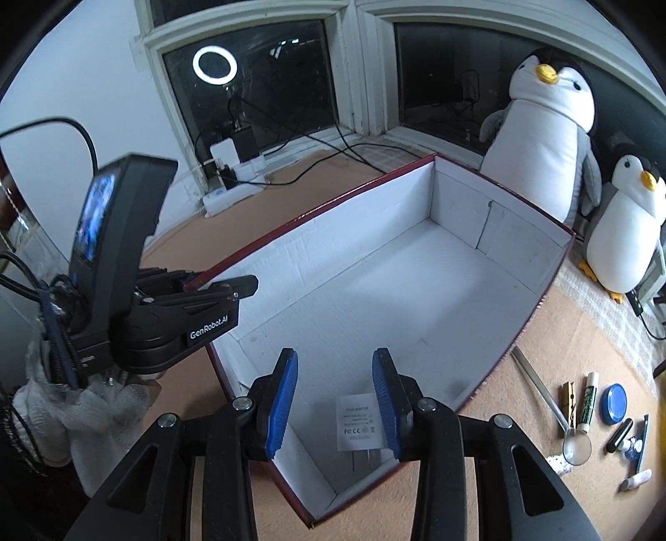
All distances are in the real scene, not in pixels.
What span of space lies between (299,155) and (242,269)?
1.386 feet

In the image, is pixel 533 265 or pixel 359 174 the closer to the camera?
pixel 533 265

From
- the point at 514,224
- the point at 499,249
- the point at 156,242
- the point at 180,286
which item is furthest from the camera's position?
the point at 156,242

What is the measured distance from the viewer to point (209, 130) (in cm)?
38.1

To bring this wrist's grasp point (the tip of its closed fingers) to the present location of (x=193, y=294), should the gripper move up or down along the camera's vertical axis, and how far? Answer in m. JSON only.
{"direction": "up", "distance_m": 0.033}

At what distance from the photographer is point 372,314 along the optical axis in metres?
0.259

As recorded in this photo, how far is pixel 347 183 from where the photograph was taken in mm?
421

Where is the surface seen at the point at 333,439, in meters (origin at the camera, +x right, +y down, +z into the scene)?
(-0.001, 0.127, 0.191)

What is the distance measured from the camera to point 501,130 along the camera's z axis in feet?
0.863

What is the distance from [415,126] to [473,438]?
25.77 inches

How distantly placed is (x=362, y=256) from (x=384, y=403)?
23.1 cm

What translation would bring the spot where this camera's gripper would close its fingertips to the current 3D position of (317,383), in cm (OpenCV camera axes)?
(-1.6, 5.0, 9.5)

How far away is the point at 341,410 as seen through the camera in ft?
0.614

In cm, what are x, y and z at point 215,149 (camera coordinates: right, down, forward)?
(-21.5, -25.2, 37.9)

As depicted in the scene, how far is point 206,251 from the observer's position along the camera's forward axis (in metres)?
0.362

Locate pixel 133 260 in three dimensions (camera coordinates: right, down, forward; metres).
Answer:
(-0.087, -0.012, 0.086)

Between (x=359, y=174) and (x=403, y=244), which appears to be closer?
(x=403, y=244)

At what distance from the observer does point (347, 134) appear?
56.3cm

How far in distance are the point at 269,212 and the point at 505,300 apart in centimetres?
36.3

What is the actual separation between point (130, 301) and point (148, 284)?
80mm

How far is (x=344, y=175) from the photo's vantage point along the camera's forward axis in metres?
0.439

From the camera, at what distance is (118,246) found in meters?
0.077

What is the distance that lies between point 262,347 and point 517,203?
1.003 feet

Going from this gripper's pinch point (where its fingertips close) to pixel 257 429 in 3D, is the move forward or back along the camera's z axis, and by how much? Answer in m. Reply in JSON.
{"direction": "back", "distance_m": 0.060}

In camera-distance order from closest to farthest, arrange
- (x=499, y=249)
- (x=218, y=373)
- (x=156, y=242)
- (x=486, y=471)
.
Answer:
(x=486, y=471) < (x=218, y=373) < (x=499, y=249) < (x=156, y=242)

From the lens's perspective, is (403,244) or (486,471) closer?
(486,471)

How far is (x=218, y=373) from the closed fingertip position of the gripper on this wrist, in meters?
0.069
